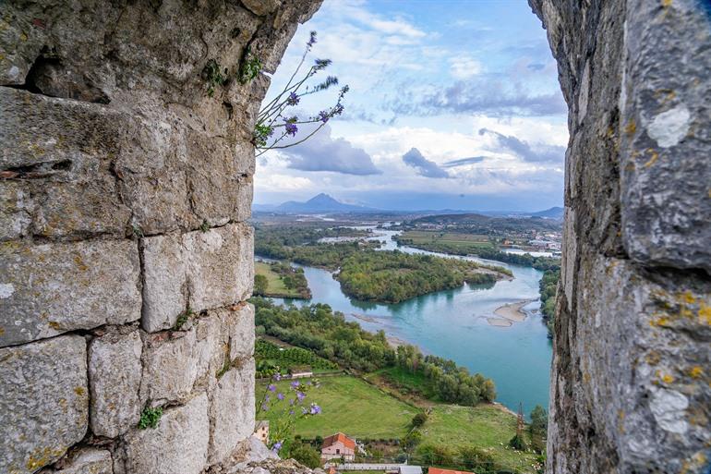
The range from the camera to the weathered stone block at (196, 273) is 192.7 cm.
